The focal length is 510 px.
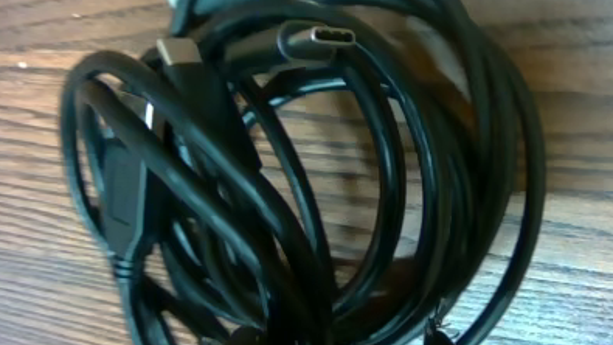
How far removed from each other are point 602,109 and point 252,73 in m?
0.08

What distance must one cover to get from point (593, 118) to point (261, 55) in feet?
0.24

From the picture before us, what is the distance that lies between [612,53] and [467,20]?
0.103 ft

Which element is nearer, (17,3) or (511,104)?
(511,104)

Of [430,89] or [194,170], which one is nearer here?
[194,170]

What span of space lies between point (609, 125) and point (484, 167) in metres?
0.03

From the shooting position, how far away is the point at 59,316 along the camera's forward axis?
0.642 feet

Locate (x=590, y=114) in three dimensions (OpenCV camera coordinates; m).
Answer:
(0.063, -0.013, 0.105)

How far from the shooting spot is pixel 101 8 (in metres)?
0.15

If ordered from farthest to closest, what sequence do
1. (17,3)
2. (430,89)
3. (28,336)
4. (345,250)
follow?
(28,336) → (17,3) → (345,250) → (430,89)

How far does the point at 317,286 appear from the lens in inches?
3.71

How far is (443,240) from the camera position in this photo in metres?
0.11

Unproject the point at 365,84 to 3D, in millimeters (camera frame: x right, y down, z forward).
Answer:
(13, -19, 109)

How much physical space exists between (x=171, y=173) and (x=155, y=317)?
5.8 cm

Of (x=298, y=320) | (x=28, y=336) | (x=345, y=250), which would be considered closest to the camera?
(x=298, y=320)

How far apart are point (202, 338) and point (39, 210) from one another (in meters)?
0.09

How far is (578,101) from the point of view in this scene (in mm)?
106

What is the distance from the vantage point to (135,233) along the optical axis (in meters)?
0.12

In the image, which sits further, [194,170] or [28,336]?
[28,336]

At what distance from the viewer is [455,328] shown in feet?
0.43

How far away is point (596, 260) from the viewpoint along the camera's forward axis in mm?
113

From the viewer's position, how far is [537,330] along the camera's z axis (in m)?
0.12

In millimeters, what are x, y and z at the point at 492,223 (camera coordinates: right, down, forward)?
(41, 11, 107)
